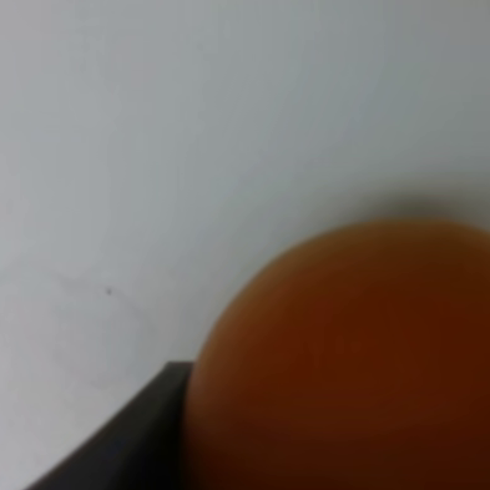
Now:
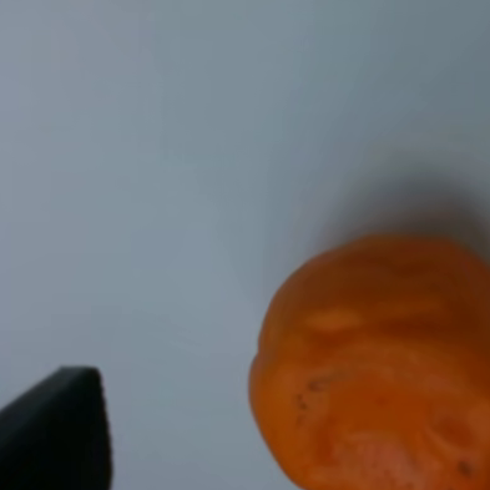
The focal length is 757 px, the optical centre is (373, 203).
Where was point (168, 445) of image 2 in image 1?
out of view
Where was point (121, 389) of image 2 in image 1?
out of view
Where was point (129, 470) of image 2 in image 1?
out of view
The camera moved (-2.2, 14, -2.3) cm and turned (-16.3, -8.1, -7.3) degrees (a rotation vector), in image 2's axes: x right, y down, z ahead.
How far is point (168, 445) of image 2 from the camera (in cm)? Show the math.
Match in image 1: out of view, so can't triangulate
Estimated depth ≈ 25.5 cm
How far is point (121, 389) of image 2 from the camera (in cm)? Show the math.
Match in image 1: out of view, so can't triangulate
Estimated depth ≈ 25.2 cm
